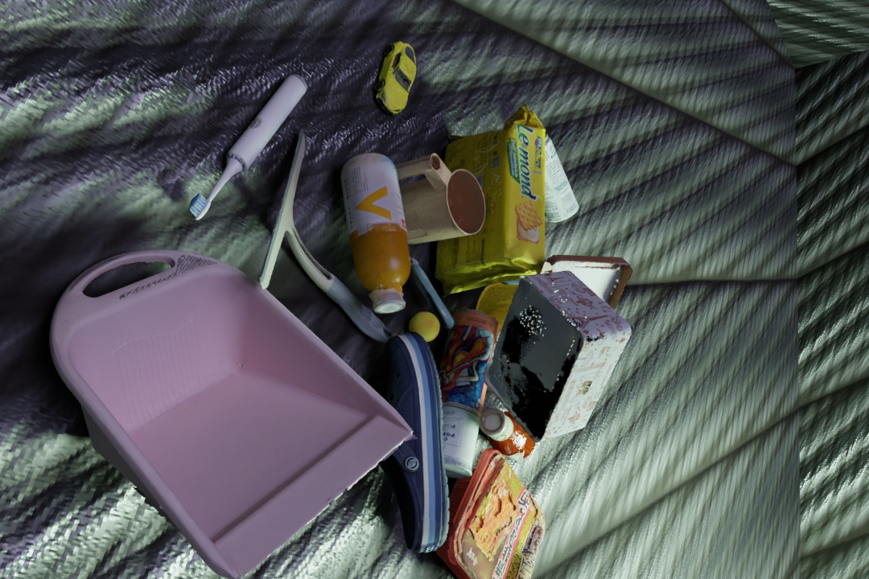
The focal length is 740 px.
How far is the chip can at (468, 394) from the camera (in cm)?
97.9
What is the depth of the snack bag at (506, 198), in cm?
100.2
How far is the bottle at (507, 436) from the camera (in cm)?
100.2
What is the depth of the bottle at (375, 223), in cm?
86.1
